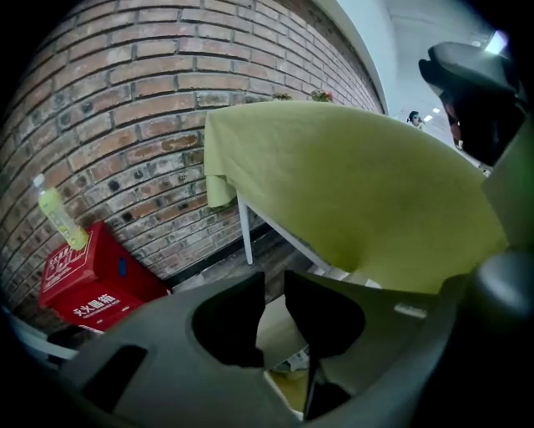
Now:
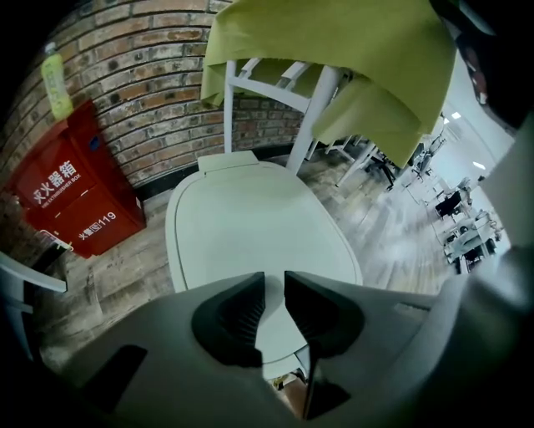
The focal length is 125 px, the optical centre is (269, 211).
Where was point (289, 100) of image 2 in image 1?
[311, 258]
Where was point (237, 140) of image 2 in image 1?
[251, 222]
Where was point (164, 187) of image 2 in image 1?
[190, 274]
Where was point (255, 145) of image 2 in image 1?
hidden
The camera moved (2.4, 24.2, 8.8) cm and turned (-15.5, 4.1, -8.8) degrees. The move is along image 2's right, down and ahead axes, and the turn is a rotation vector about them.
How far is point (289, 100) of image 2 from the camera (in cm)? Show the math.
Match in image 1: (311, 258)
Lens distortion: too large to triangulate
Estimated depth ≈ 18.5 cm
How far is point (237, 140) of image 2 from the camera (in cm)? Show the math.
Match in image 1: (251, 222)
Lens distortion: too large to triangulate
Estimated depth ≈ 64.2 cm
